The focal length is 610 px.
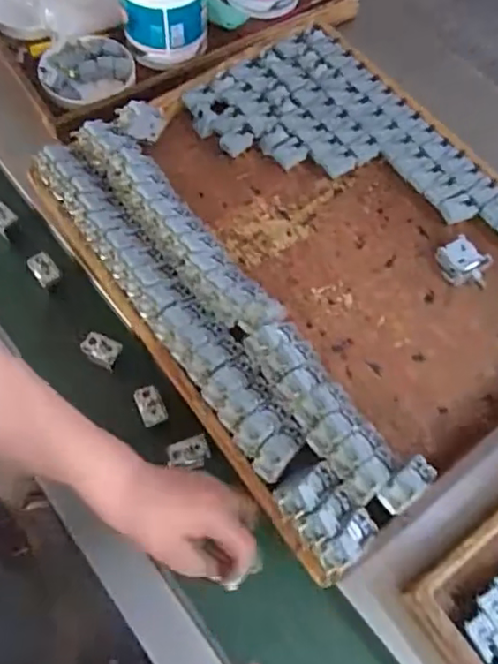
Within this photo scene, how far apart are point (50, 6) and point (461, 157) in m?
0.66

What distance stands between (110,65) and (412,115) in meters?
0.44

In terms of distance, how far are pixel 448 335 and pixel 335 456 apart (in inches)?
7.11

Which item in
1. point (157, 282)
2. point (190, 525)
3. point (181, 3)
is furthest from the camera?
point (181, 3)

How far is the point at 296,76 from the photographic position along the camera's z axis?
0.69m

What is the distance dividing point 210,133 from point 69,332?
307mm

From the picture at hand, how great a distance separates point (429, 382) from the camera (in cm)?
57.1

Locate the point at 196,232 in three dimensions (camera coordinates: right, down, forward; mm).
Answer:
(-52, -99, 597)

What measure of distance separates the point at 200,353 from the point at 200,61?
486mm

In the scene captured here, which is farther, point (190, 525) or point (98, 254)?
point (98, 254)

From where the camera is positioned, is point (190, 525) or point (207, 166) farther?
point (207, 166)

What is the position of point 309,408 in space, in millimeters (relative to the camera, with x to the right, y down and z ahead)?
(51, 63, 514)

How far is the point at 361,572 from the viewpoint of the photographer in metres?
0.57

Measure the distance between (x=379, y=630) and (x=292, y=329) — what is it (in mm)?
281

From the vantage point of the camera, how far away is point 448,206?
0.62 metres

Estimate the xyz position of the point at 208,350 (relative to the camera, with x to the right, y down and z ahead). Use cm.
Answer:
(-3.5, 1.6, 54.2)

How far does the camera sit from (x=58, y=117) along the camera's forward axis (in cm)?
81.3

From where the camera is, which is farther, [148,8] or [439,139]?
[148,8]

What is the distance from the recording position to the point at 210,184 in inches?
26.32

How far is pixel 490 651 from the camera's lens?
52.7cm

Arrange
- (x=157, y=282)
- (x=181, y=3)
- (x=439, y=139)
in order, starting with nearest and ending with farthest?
(x=157, y=282), (x=439, y=139), (x=181, y=3)

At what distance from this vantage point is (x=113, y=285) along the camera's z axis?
23.12 inches

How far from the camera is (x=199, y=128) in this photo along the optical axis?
2.227 feet
